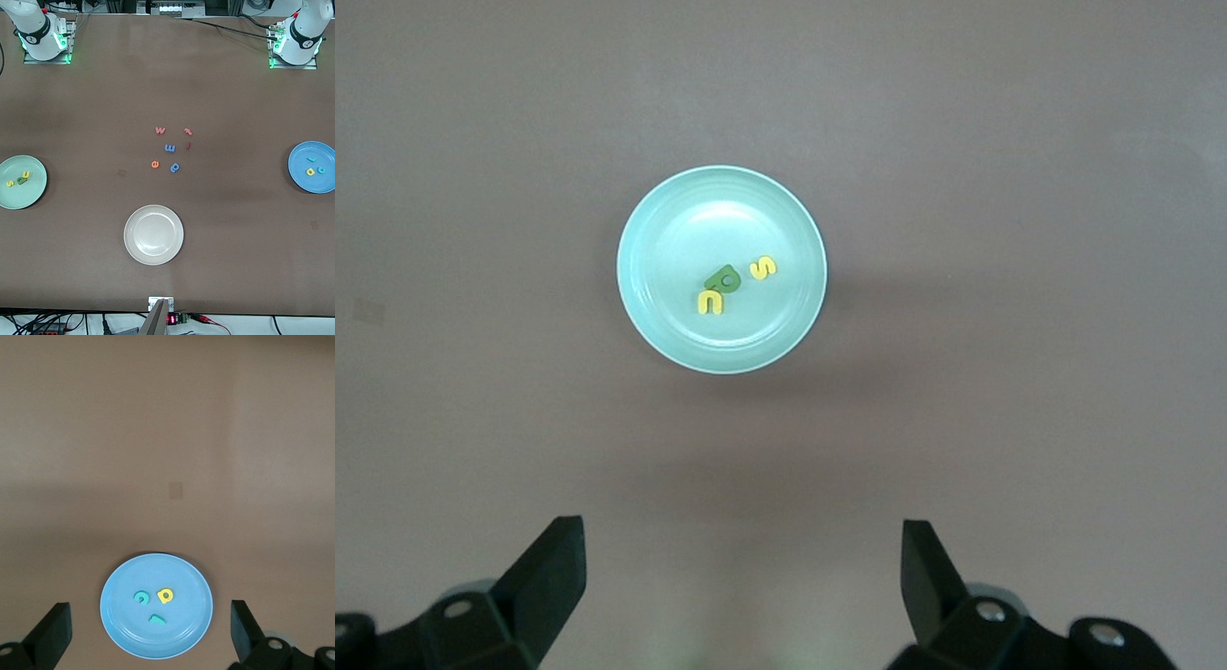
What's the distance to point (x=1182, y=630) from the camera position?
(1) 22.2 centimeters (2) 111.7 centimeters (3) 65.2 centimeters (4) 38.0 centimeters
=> 3
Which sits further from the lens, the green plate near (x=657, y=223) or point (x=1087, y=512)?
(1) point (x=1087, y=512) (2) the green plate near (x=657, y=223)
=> 1
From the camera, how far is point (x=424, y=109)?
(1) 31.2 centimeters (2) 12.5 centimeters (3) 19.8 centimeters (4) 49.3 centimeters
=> 4
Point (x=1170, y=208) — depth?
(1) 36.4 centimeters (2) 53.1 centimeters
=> 2
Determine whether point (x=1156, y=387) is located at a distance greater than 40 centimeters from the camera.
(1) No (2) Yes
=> 2
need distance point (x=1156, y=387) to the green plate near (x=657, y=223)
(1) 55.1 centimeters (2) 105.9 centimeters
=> 1
